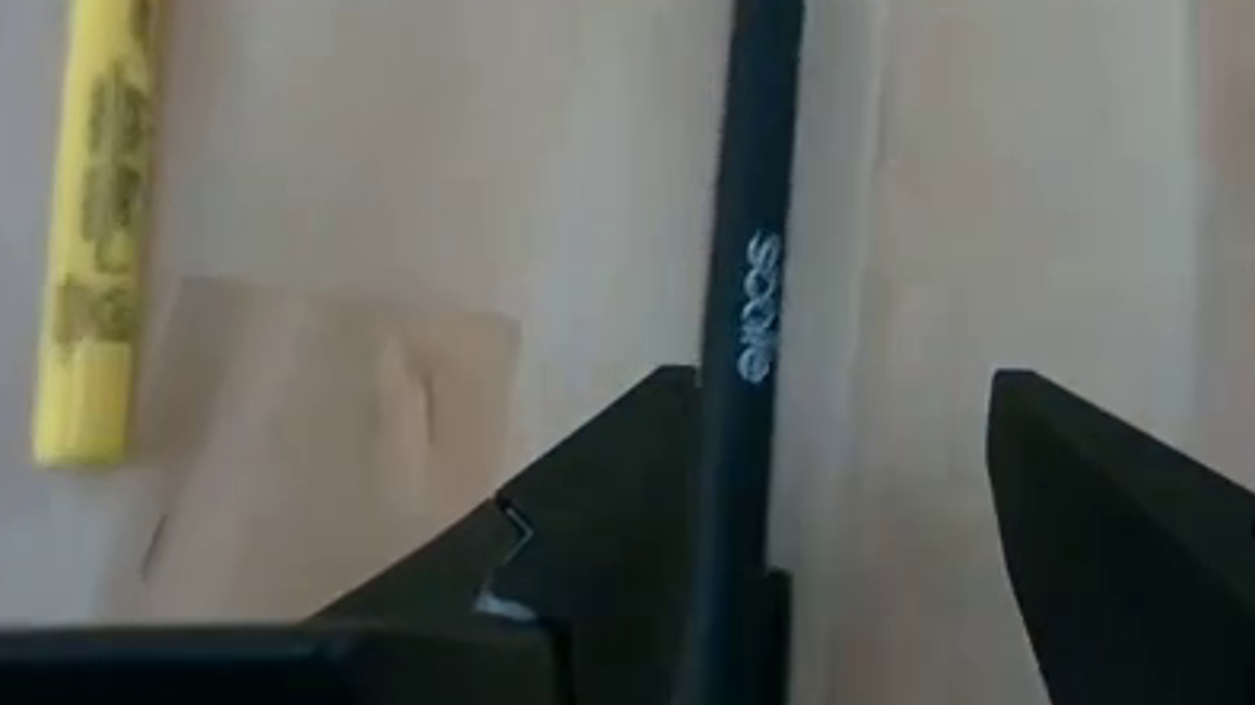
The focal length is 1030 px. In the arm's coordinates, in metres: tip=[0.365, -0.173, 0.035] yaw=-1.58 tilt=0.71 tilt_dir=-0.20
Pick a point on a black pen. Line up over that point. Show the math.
Black pen: pixel (745, 287)
Going straight down, the gripper lands at: (802, 446)
Gap right in the picture ~ -0.008 m
Gap up in the picture ~ 0.019 m
Picture right, in the arm's axes = (cos(yaw), sin(yaw)) = (cos(-1.58), sin(-1.58)) = (-0.009, -1.000)
Picture up, in the arm's axes = (-sin(yaw), cos(yaw)) = (1.000, -0.009)
Move = gap right * picture right + gap up * picture up = -0.008 * (-0.009, -1.000) + 0.019 * (1.000, -0.009) = (0.019, 0.008) m
Target = tip + move = (0.365, -0.173) + (0.019, 0.008) = (0.384, -0.165) m
Distance to move = sqrt(0.019**2 + 0.008**2) = 0.021 m
Already lined up (within 0.02 m)? 0.021 >= 0.02, so no
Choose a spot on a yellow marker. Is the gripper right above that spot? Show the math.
Yellow marker: pixel (119, 65)
Going straight down, the gripper lands at: (802, 446)
Gap right in the picture ~ -0.088 m
Gap up in the picture ~ 0.045 m
Picture right, in the arm's axes = (cos(yaw), sin(yaw)) = (cos(-1.58), sin(-1.58)) = (-0.009, -1.000)
Picture up, in the arm's axes = (-sin(yaw), cos(yaw)) = (1.000, -0.009)
Move = gap right * picture right + gap up * picture up = -0.088 * (-0.009, -1.000) + 0.045 * (1.000, -0.009) = (0.046, 0.088) m
Target = tip + move = (0.365, -0.173) + (0.046, 0.088) = (0.411, -0.085) m
Distance to move = sqrt(0.046**2 + 0.088**2) = 0.099 m
Lined up (within 0.02 m)? 0.099 >= 0.02, so no
